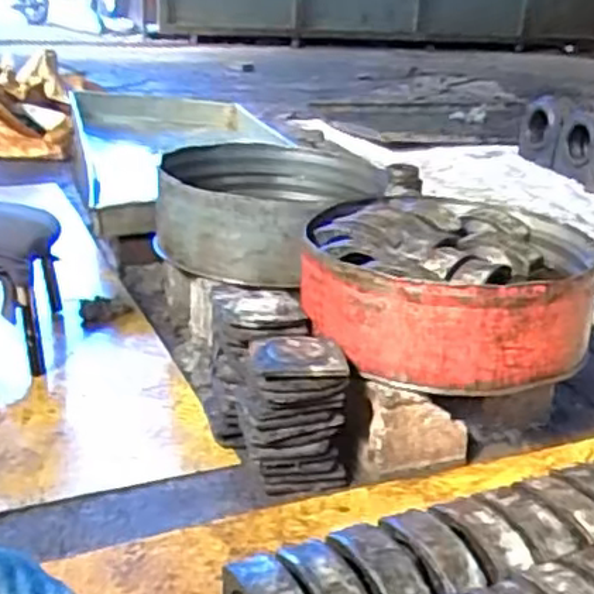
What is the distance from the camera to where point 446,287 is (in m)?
1.390

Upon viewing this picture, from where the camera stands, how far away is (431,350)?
141.3 cm

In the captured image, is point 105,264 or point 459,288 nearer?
point 459,288

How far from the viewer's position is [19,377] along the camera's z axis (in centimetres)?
182.4

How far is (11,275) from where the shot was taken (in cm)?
173.3

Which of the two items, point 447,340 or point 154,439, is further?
point 154,439

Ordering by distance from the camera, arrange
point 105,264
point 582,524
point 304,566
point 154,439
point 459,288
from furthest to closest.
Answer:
point 105,264 > point 154,439 > point 459,288 > point 582,524 > point 304,566

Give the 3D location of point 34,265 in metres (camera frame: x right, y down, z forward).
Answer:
(-0.568, -0.066, 1.802)

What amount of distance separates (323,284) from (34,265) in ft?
2.245

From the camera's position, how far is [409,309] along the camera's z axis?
1.391 meters

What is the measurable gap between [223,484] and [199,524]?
0.120 m

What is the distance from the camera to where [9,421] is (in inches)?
66.71

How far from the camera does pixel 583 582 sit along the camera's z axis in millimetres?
1020

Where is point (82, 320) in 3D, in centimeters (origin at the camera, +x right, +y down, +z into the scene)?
(-53.9, 6.1, 208.0)

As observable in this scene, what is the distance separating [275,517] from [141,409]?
45.1 cm

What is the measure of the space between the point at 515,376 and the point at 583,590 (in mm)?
504

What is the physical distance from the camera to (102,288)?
2.273 meters

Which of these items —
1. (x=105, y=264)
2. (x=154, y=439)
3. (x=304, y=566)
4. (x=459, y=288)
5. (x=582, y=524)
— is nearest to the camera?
(x=304, y=566)

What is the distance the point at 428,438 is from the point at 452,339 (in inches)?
9.62

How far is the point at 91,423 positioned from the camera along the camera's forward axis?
65.87 inches

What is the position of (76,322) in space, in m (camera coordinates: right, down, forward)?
(-0.549, 0.064, 2.061)

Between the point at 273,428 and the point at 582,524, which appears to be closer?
the point at 582,524

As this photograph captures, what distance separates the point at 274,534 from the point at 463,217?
0.800 m
